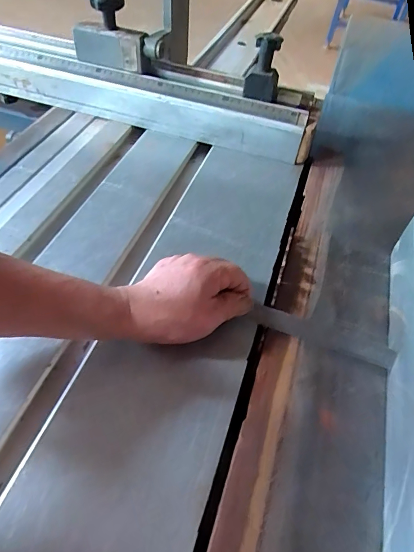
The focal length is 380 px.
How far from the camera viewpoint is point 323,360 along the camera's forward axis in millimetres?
362

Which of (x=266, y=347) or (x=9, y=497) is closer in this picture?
(x=9, y=497)

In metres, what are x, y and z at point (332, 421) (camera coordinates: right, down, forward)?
(0.107, 0.123, 0.325)

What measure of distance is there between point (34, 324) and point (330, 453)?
25.5cm

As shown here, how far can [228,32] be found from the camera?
1.19 meters

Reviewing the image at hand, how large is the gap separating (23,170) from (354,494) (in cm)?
52.3

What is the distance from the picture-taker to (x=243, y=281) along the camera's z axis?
1.198 ft

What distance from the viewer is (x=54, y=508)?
10.75 inches

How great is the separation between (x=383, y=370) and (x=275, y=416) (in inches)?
4.64

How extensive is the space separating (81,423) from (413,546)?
0.797 ft

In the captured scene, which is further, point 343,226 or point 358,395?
point 343,226

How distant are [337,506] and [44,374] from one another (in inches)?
10.16

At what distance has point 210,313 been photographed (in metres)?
0.33

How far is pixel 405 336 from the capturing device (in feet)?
1.12

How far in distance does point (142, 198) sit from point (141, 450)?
31.3 centimetres

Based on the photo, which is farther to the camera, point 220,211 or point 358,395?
point 220,211

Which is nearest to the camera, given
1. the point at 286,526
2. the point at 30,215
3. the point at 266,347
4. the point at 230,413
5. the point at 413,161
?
the point at 286,526

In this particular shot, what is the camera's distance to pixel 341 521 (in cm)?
27.6

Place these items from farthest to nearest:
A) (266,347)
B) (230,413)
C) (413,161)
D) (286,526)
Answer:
(413,161)
(266,347)
(230,413)
(286,526)

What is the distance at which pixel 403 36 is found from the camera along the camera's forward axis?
0.94 meters

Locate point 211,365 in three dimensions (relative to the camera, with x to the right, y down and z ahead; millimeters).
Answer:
(4, 81, 348)

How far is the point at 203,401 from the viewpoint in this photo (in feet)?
1.07

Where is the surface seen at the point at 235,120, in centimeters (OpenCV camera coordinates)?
(4.2, -22.4, 54.9)
